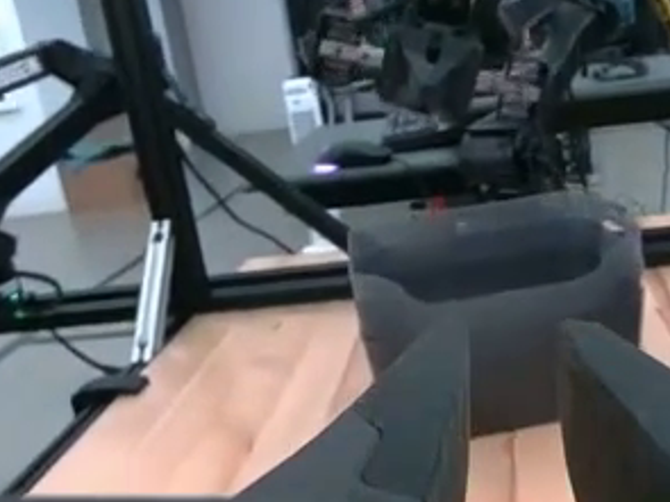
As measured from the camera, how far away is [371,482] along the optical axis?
61 mm

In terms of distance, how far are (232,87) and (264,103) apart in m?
0.245

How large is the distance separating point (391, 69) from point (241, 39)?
15.857 feet

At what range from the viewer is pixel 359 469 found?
0.064 metres

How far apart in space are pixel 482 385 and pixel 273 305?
0.381 metres

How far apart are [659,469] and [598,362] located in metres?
0.020

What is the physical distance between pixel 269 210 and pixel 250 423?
408 millimetres

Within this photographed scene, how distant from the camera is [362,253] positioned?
0.576 m

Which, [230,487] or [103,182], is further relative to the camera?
[103,182]

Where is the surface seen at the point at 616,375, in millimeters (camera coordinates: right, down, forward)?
(32, 14, 81)

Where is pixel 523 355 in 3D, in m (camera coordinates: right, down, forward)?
(0.124, 0.069, 0.476)

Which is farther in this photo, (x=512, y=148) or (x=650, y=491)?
(x=512, y=148)

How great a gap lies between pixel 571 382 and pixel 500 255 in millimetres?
505

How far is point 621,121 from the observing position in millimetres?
1044

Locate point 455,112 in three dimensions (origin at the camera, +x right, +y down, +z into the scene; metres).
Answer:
(0.091, -0.104, 0.544)

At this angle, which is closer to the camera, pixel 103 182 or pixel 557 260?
pixel 557 260

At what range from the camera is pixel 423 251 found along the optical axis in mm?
590

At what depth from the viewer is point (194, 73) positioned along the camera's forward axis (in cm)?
522.5

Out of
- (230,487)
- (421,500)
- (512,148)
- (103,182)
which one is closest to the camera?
(421,500)

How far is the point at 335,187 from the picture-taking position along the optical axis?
3.718ft

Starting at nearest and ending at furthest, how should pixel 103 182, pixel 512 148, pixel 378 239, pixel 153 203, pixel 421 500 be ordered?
pixel 421 500 → pixel 378 239 → pixel 512 148 → pixel 153 203 → pixel 103 182

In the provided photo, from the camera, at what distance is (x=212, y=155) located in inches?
31.58

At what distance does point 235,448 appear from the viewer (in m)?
0.552
